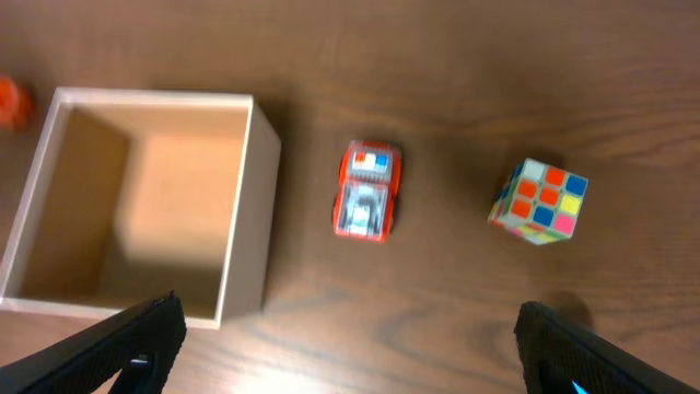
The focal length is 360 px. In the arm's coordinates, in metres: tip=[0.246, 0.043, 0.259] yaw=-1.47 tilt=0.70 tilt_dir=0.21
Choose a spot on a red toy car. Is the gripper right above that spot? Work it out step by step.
Red toy car: at (366, 188)
Spot straight below the gripper: (370, 301)
Offset right in the picture: about 0.000 m
Offset up in the picture: about 0.096 m
Picture right, in the arm's axes = (cos(yaw), sin(yaw)) = (cos(-1.47), sin(-1.47)) = (0.101, -0.995)
Picture up, in the arm's axes = (-sin(yaw), cos(yaw)) = (0.995, 0.101)
Move = offset right * picture right + offset up * picture up = 0.000 * (0.101, -0.995) + 0.096 * (0.995, 0.101) = (0.096, 0.010) m
Target = tip + move = (0.246, 0.043) + (0.096, 0.010) = (0.342, 0.053) m
Length of the move = sqrt(0.096^2 + 0.010^2) = 0.097 m
Lined up (within 0.02 m)? 0.097 >= 0.02, so no
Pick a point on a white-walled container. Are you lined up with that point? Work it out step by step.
White-walled container: at (251, 219)
Spot straight below the gripper: (370, 301)
Offset right in the picture: about -0.105 m
Offset up in the picture: about 0.071 m
Picture right, in the arm's axes = (cos(yaw), sin(yaw)) = (cos(-1.47), sin(-1.47)) = (0.101, -0.995)
Picture up, in the arm's axes = (-sin(yaw), cos(yaw)) = (0.995, 0.101)
Move = offset right * picture right + offset up * picture up = -0.105 * (0.101, -0.995) + 0.071 * (0.995, 0.101) = (0.060, 0.112) m
Target = tip + move = (0.246, 0.043) + (0.060, 0.112) = (0.306, 0.155) m
Length of the move = sqrt(0.060^2 + 0.112^2) = 0.127 m
Lined up (within 0.02 m)? 0.127 >= 0.02, so no
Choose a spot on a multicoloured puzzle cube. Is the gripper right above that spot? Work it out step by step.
Multicoloured puzzle cube: at (538, 201)
Spot straight below the gripper: (370, 301)
Offset right in the picture: about 0.149 m
Offset up in the picture: about 0.086 m
Picture right, in the arm's axes = (cos(yaw), sin(yaw)) = (cos(-1.47), sin(-1.47)) = (0.101, -0.995)
Picture up, in the arm's axes = (-sin(yaw), cos(yaw)) = (0.995, 0.101)
Move = offset right * picture right + offset up * picture up = 0.149 * (0.101, -0.995) + 0.086 * (0.995, 0.101) = (0.101, -0.140) m
Target = tip + move = (0.246, 0.043) + (0.101, -0.140) = (0.347, -0.097) m
Length of the move = sqrt(0.101^2 + (-0.140)^2) = 0.173 m
Lined up (within 0.02 m)? 0.173 >= 0.02, so no
